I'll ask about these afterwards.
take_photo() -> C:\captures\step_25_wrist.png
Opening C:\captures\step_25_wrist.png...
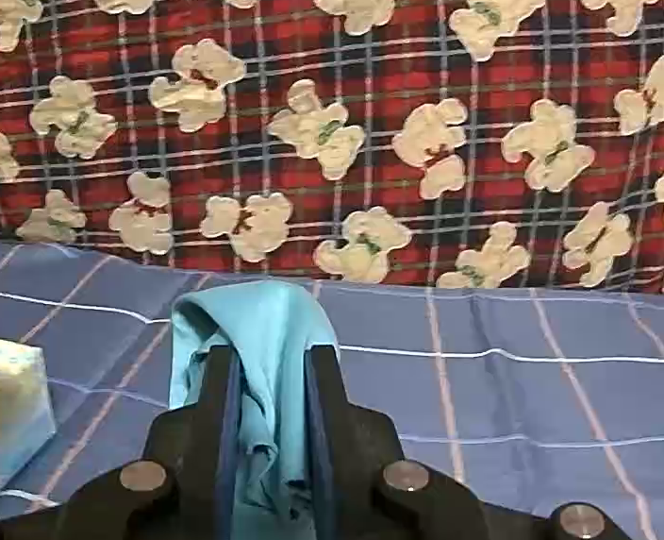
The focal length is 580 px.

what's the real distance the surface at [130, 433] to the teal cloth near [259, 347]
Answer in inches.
Around 7.1 inches.
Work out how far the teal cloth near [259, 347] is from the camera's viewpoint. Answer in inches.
Roughly 4.7 inches from the viewpoint.
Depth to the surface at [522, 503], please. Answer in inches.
Approximately 9.5 inches.
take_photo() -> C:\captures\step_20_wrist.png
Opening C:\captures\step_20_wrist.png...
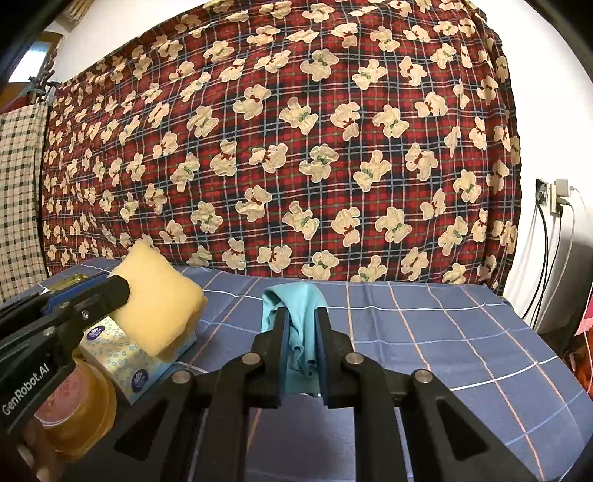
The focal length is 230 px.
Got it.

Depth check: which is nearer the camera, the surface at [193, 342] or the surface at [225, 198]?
The surface at [193, 342] sits closer.
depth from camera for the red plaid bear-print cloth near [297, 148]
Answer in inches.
Close to 15.4 inches.
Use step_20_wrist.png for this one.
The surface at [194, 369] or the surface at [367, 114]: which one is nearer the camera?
The surface at [194, 369] sits closer.
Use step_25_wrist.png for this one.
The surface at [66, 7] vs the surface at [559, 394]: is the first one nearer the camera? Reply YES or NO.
NO.
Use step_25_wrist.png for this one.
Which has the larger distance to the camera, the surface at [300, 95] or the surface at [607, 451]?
My answer is the surface at [300, 95].
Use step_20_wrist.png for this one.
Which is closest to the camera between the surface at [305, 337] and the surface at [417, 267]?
The surface at [305, 337] is in front.
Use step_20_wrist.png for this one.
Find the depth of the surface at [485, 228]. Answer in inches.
I'd say 15.3 inches.
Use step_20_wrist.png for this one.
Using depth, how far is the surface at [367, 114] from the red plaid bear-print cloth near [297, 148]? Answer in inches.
It's about 6.1 inches.
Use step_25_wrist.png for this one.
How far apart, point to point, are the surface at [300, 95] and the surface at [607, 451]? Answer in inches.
Just about 12.6 inches.
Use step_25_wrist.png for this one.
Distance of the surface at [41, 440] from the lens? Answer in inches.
Roughly 9.4 inches.
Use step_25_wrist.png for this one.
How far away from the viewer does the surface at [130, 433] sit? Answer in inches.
Approximately 10.5 inches.
